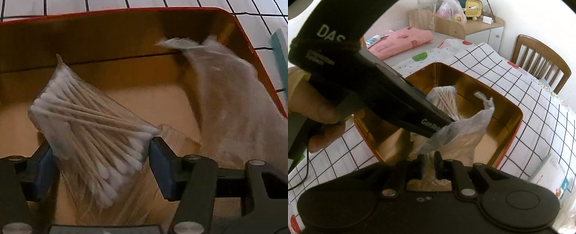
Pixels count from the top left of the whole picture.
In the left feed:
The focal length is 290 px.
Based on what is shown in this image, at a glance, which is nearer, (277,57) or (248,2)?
(277,57)

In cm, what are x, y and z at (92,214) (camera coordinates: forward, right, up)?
(15.3, -2.7, -5.4)

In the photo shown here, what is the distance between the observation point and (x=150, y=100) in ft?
0.71

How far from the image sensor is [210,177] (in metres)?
0.10

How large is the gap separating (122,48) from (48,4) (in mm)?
90

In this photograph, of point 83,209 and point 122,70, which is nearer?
point 83,209

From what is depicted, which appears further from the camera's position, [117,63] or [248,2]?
[248,2]

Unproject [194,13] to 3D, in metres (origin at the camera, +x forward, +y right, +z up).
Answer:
(0.186, 0.036, 0.068)

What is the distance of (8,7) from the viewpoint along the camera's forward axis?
0.22m

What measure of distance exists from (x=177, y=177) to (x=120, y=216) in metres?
0.06

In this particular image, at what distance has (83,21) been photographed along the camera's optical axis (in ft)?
0.54

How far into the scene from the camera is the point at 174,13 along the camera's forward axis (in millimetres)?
181

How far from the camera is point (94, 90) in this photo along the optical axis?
0.17m

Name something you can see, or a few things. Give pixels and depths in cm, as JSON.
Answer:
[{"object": "gold tin", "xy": [99, 33], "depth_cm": 18.0}, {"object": "cotton swab pack", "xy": [91, 125], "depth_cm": 15.2}]

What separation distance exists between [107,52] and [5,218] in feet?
0.52

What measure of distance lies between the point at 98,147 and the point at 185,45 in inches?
3.87

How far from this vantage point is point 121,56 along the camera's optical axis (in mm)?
213

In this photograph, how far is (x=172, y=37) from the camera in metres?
0.20
